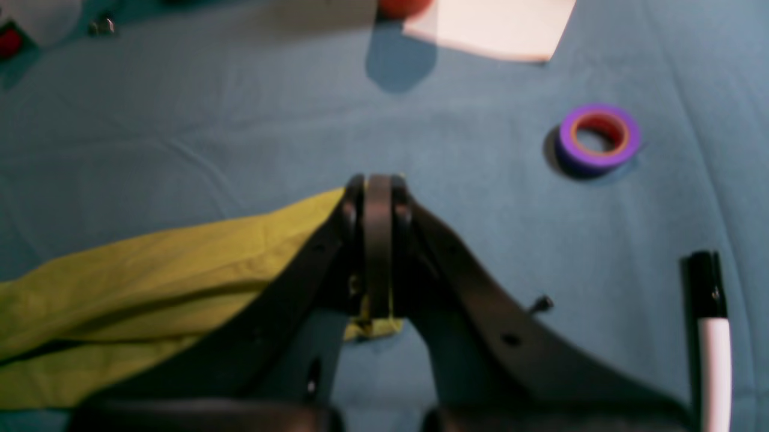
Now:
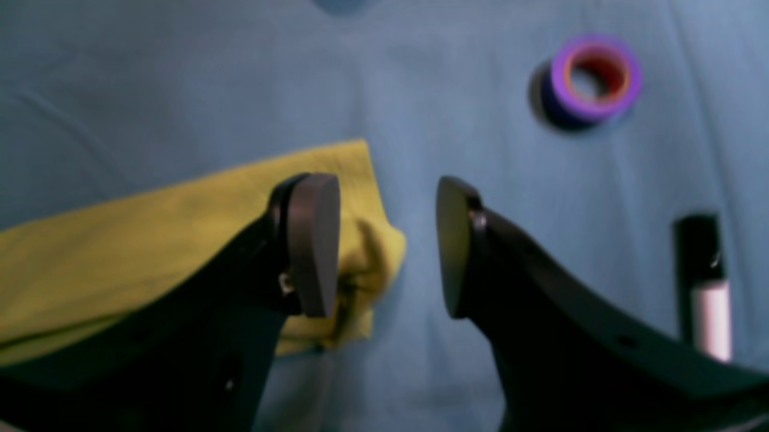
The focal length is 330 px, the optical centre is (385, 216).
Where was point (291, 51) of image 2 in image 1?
[359, 117]
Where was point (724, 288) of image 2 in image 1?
[726, 318]
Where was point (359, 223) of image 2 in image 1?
hidden
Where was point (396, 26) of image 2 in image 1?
[438, 99]
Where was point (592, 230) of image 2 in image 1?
[600, 261]
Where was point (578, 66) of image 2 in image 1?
[584, 127]
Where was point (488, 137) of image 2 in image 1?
[509, 182]
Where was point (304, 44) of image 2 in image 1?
[369, 111]
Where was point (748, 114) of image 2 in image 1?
[752, 168]
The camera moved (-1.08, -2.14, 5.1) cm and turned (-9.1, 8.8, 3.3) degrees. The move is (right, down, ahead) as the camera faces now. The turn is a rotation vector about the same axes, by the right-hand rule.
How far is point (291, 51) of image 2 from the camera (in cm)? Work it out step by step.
Match in image 1: (359, 117)
Lens distortion: small
Corrected for the turn = (359, 117) rotated by (9.1, -8.8, -3.3) degrees = (296, 56)
Parallax in x = 296 − 291 = 5 px, too small to triangulate
Depth ≈ 20.4 cm
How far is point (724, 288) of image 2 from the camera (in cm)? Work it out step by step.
Match in image 1: (726, 318)
Lens distortion: small
Corrected for the turn = (726, 318) rotated by (9.1, -8.8, -3.3) degrees = (630, 238)
Parallax in x = 630 − 724 = -94 px
Pixels from centre = 630 − 385 = 245 px
Depth = (focal length × move right − pixels from centre × move ahead) ÷ parallax = (330 × (-1.08) − 245 × 5.1) ÷ (-94) = (-356.4 − 1249.5) ÷ (-94) = -1605.9 ÷ (-94) = 17.1 cm
